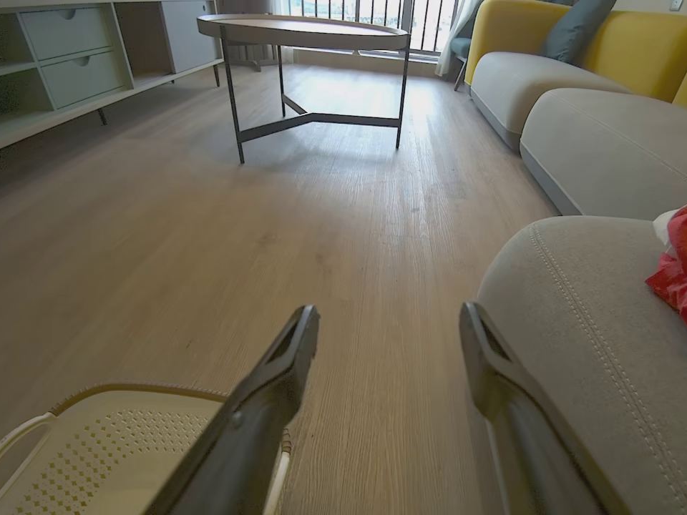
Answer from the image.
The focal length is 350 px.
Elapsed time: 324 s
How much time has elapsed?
324 s
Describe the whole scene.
A living room with a wood-look floor has a grey and yellow sofa on the right and a low cabinet with drawers on the left. A round table with thin dark legs stands toward the back, near a bright window with railings. In the foreground are two dark gripper fingers, a cream perforated basket and a red and white item on the sofa.
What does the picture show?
A gripper's view of a living room with a sofa, a round table, a low cabinet and a cream basket on the floor.
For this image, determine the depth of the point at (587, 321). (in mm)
Roughly 293 mm
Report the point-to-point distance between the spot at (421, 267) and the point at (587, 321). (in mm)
Roughly 608 mm
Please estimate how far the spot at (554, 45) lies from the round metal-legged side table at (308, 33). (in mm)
Roughly 1774 mm
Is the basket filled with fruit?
No, it looks empty.
